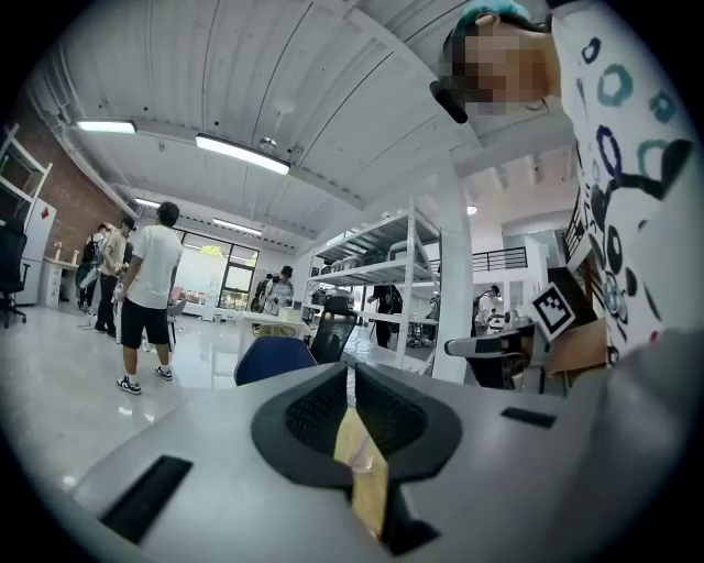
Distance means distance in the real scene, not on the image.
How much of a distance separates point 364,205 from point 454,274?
6.655ft

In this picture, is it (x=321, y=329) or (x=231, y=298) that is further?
(x=231, y=298)

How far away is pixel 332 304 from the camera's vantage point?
1596mm

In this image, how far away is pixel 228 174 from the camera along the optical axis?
2.23 metres

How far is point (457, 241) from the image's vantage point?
1342mm

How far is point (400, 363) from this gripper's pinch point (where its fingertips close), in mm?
1136

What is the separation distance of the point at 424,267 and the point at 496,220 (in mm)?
7948

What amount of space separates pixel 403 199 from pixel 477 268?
6.26 metres

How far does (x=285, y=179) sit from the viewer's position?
2452 mm

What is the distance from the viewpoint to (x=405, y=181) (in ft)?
6.78

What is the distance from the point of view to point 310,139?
166.5 cm

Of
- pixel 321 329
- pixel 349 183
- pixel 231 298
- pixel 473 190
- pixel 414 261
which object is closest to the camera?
pixel 414 261

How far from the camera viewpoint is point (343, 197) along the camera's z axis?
8.485ft

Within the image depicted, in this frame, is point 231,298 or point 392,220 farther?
point 231,298

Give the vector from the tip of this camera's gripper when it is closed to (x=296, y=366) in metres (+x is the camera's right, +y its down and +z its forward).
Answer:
(-0.309, 0.425, 0.727)

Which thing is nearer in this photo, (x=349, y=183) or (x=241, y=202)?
(x=349, y=183)

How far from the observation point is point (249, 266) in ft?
14.78

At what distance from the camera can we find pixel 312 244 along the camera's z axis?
457.6 cm

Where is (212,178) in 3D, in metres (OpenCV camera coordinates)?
(-2.575, -1.907, 2.281)

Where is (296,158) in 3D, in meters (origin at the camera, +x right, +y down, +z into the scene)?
(-0.770, -1.727, 1.987)

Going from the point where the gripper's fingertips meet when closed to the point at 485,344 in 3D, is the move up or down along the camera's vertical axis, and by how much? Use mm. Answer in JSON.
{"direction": "down", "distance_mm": 40}

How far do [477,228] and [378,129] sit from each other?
7.54 meters

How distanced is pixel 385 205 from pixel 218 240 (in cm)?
476.1

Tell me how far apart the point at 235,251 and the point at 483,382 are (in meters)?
5.54

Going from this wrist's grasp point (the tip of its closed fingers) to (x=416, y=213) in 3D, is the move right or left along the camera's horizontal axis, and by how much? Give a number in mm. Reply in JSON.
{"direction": "right", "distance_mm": 550}

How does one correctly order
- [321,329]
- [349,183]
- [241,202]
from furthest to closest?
[241,202]
[349,183]
[321,329]

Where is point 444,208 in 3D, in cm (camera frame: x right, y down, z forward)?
(95.3, -73.4, 148.0)
